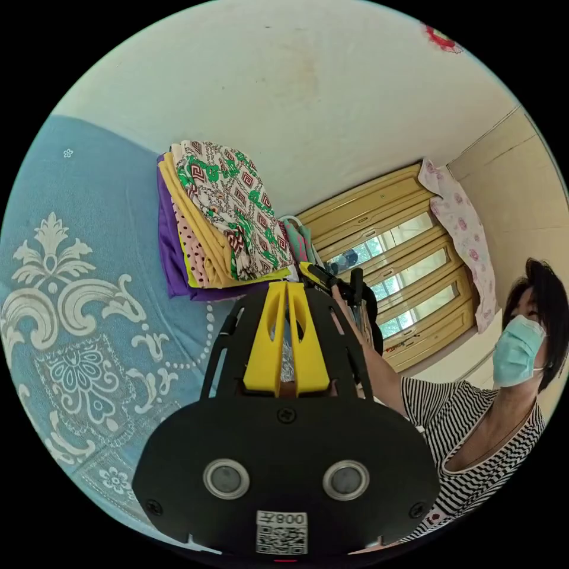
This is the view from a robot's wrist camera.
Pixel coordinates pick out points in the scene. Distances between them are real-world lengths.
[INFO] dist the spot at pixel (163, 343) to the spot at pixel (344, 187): 147.9 cm
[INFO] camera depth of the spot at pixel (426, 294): 129.4 cm
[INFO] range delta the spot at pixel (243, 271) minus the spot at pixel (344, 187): -92.7 cm
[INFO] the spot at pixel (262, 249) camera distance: 36.1 cm
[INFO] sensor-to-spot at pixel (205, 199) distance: 23.8 cm
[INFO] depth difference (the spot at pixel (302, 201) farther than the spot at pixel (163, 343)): 94.0 cm
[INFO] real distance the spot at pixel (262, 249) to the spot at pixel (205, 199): 16.1 cm
